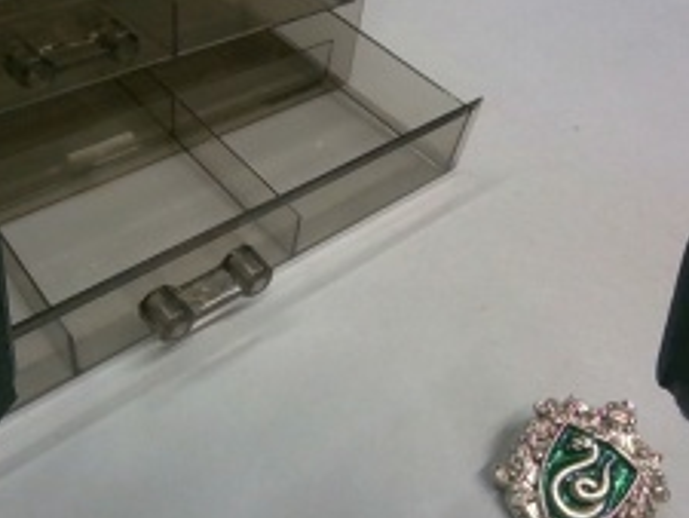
> What's the depth of the small badge at 580,476 in this frame?
A) 162 millimeters
B) 340 millimeters
A) 162 millimeters
> What's the depth of point 617,206 in this frame?
A) 247 millimeters
B) 1177 millimeters
C) 539 millimeters
A) 247 millimeters
> What's the depth of point 316,280 in this frame?
A) 404 millimeters
B) 201 millimeters
B) 201 millimeters
